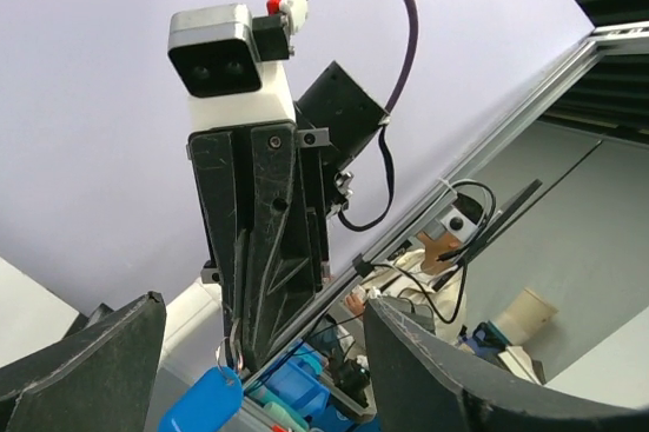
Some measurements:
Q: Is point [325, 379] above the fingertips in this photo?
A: No.
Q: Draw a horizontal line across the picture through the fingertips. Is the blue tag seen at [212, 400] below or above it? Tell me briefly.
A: In the picture, the blue tag seen at [212, 400] is below the fingertips.
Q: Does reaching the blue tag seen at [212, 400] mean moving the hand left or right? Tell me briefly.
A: Going by the photo, left.
